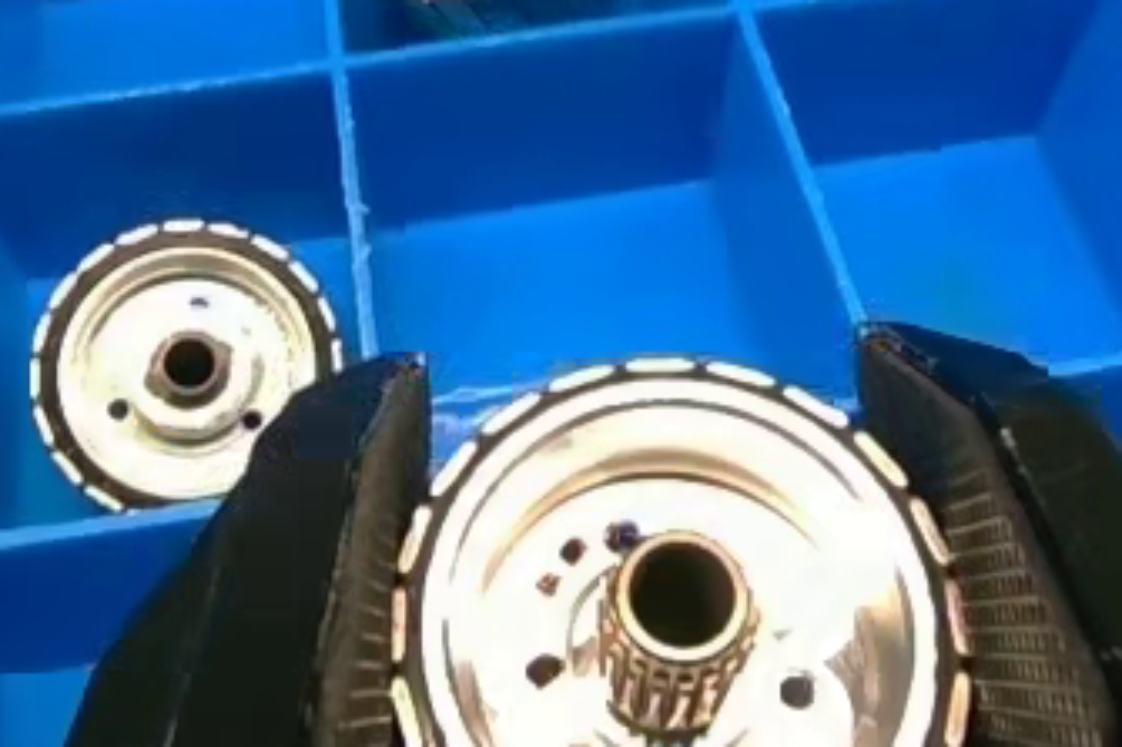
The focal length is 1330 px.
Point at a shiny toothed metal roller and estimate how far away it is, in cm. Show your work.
Location: (671, 648)
Endpoints: (396, 654), (962, 654)
Apparent span = 962 - 396 = 566 px
True span: about 3.7 cm
Depth = focal length * true span / apparent span = 1330 * 3.7 / 566 = 8.7 cm
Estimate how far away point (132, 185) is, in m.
0.18
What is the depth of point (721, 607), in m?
0.09
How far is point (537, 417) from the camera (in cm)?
9.9
